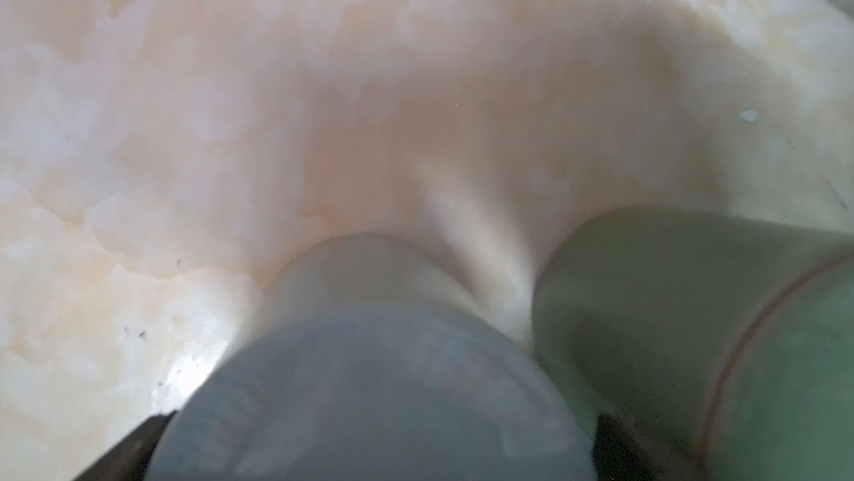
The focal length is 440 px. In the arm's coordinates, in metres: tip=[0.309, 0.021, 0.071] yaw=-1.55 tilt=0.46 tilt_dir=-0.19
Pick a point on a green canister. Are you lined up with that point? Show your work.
Green canister: pixel (812, 355)
Going straight down, the gripper lands at: (387, 439)
Gap right in the picture ≈ 0.071 m
Gap up in the picture ≈ 0.024 m
Picture right, in the arm's axes = (cos(yaw), sin(yaw)) = (cos(-1.55), sin(-1.55)) = (0.021, -1.000)
Picture up, in the arm's axes = (-sin(yaw), cos(yaw)) = (1.000, 0.021)
Move = gap right × picture right + gap up × picture up = 0.071 × (0.021, -1.000) + 0.024 × (1.000, 0.021) = (0.025, -0.070) m
Target = tip + move = (0.309, 0.021) + (0.025, -0.070) = (0.334, -0.049) m
Distance to move = √(0.025² + (-0.070)²) = 0.074 m
Lined up (within 0.02 m)? 0.074 ≥ 0.02, so no
